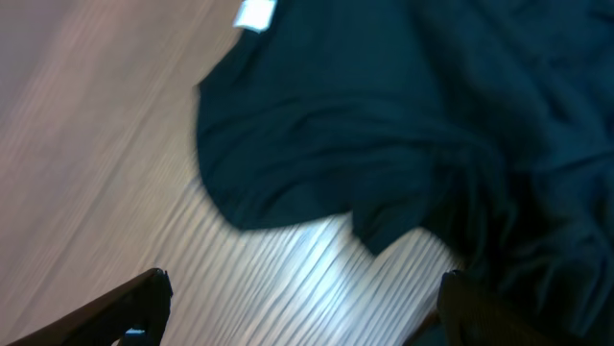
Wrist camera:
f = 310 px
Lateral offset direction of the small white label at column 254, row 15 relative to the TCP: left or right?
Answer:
Left.
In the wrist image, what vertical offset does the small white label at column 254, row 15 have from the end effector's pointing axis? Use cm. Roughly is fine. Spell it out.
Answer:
Up: eight centimetres.
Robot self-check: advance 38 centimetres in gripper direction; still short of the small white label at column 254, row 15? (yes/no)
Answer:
No.
